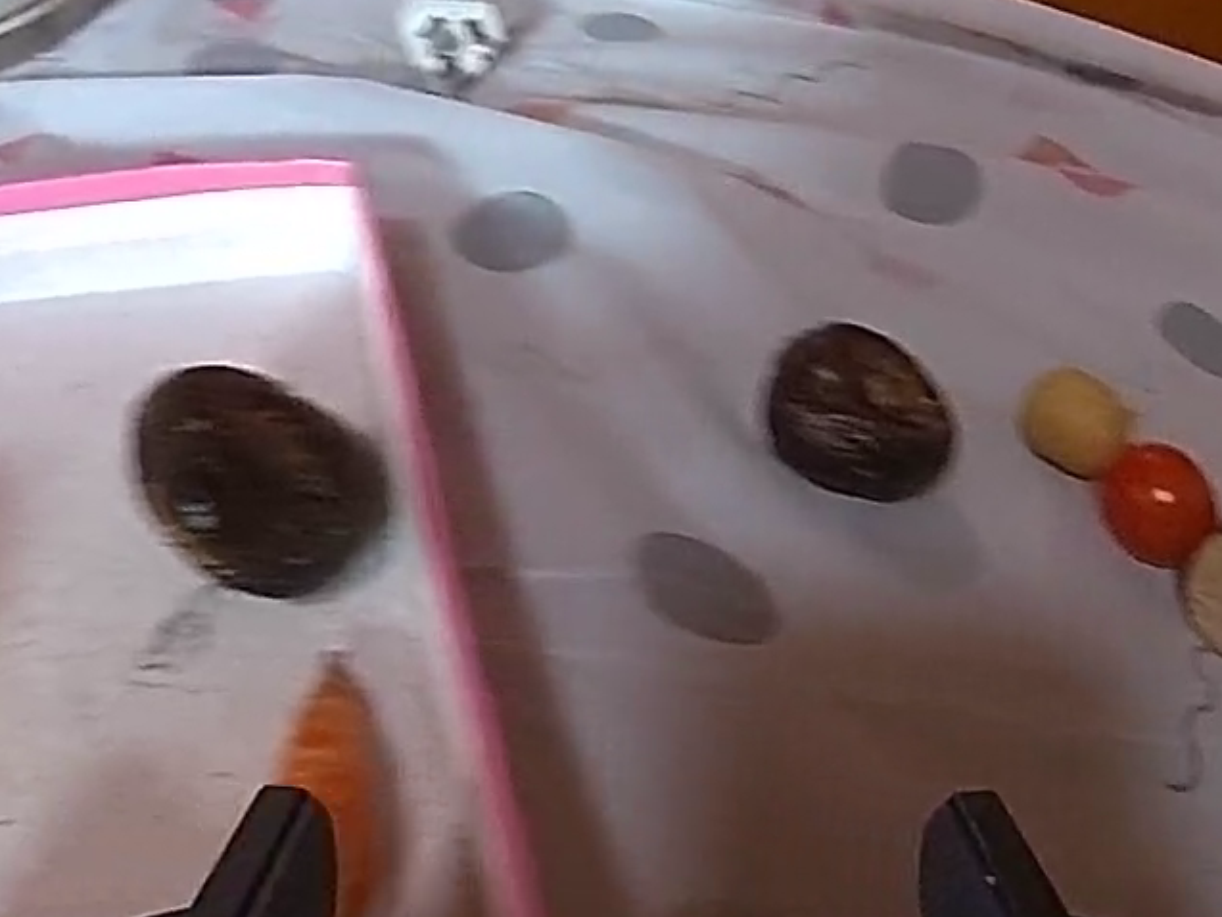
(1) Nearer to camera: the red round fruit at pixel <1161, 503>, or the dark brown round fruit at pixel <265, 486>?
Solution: dark brown round fruit
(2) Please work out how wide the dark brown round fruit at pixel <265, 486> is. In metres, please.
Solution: 0.046
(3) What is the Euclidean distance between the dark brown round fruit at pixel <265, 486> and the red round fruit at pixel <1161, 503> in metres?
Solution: 0.196
